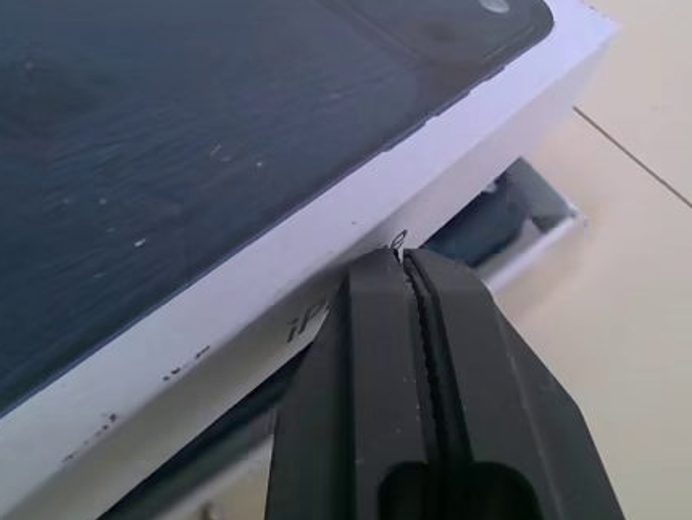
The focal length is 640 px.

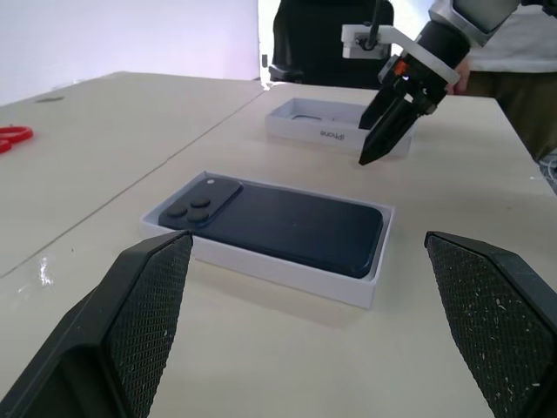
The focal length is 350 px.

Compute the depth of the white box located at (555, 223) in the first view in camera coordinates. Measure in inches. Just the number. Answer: 7.7
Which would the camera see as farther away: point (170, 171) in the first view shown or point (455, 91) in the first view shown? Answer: point (455, 91) in the first view shown
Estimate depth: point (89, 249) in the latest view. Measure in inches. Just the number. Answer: 10.7
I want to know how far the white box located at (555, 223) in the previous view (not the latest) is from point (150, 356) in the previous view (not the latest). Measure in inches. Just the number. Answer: 5.9
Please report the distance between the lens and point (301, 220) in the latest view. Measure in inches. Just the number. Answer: 9.7
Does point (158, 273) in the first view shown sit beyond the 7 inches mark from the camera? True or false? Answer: False
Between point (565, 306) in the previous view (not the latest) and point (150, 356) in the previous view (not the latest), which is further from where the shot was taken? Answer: point (565, 306) in the previous view (not the latest)
